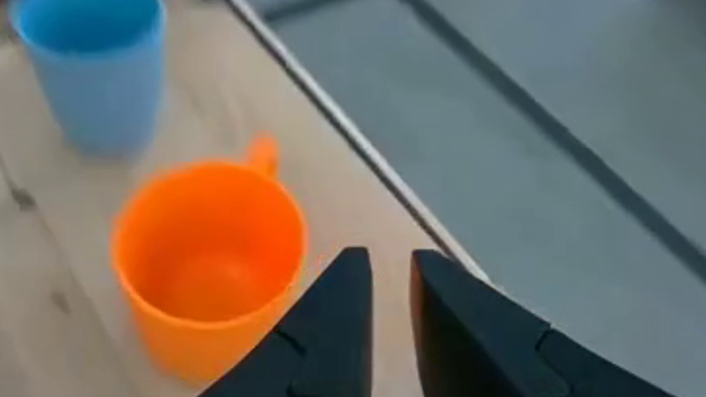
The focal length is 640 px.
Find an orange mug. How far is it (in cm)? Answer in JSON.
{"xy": [207, 246], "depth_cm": 34.6}
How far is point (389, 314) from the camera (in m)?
0.376
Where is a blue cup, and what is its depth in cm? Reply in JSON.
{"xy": [86, 6], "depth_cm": 37.2}
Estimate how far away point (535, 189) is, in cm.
178.4
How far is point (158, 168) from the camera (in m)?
0.412
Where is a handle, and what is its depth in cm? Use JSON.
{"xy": [263, 148], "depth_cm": 33.5}
